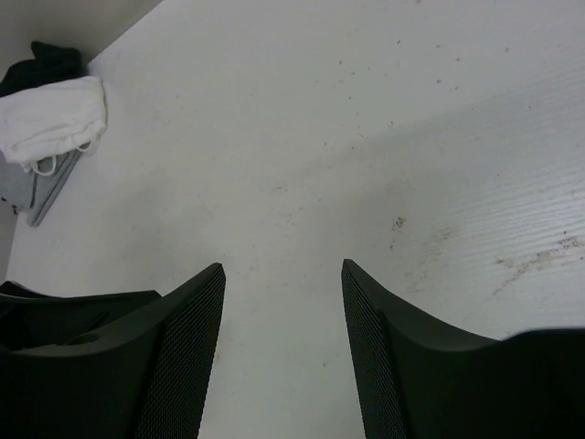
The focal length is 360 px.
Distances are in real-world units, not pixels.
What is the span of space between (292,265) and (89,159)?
435 mm

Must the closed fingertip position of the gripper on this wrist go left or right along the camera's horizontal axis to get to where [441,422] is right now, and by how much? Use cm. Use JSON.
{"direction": "right", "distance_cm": 2.9}

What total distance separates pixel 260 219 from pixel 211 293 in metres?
0.20

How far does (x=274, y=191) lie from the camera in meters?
0.33

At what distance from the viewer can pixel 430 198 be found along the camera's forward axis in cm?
24.7

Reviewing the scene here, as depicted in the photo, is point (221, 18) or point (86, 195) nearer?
point (221, 18)

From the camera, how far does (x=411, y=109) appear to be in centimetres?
27.0

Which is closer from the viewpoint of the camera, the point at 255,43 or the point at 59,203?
the point at 255,43

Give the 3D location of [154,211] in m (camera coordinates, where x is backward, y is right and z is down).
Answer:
(-0.427, -0.166, -0.013)

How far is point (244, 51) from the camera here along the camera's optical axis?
0.40m

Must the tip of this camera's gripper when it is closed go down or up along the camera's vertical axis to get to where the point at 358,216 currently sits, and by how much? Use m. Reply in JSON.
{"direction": "up", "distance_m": 0.024}

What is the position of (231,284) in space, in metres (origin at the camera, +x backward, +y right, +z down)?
(-0.331, -0.057, 0.057)

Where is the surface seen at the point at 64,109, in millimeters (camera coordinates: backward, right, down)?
(-553, -357, -177)

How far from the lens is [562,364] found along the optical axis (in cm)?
3.2

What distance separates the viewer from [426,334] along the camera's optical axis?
75 mm

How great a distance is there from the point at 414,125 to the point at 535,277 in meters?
0.13

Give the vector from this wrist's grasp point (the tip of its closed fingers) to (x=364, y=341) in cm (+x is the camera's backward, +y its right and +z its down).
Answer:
(4.3, 2.6, 1.6)

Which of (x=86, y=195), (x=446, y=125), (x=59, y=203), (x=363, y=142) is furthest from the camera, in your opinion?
(x=59, y=203)

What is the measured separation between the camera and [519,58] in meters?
0.23

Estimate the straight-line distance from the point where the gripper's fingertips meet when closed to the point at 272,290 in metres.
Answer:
0.16

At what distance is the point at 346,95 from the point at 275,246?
0.470 ft

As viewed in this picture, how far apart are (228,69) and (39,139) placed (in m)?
0.35

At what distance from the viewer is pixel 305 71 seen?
0.34m

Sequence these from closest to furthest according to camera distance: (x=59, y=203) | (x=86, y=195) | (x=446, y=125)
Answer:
(x=446, y=125)
(x=86, y=195)
(x=59, y=203)

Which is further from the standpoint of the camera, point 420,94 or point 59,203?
point 59,203

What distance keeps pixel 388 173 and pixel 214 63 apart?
0.908ft

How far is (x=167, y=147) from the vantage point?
442 millimetres
